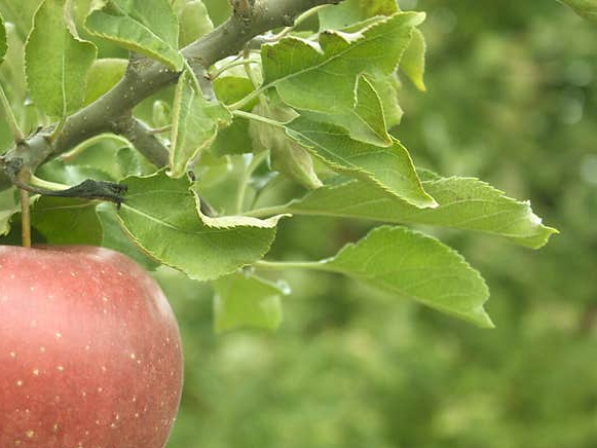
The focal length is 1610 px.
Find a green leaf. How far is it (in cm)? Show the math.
Pixel: (450, 210)
Opposite edges: (284, 206), (555, 230)
Size in the image = √((555 − 284)² + (230 − 206)²) = 272 px
Real size ≈ 6.9 cm
Distance = focal length × real size ÷ size in the image = 1610 × 6.9 ÷ 272 = 40.8 cm
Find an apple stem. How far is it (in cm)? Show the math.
Pixel: (26, 213)
Opposite edges: (24, 171), (28, 247)
Size in the image = √((28 − 24)² + (247 − 171)²) = 76 px
Real size ≈ 1.9 cm
Distance = focal length × real size ÷ size in the image = 1610 × 1.9 ÷ 76 = 40.2 cm
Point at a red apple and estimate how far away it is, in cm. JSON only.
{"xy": [22, 384], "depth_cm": 38.1}
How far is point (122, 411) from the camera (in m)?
0.393
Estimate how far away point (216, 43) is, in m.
0.384
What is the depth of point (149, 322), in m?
0.398
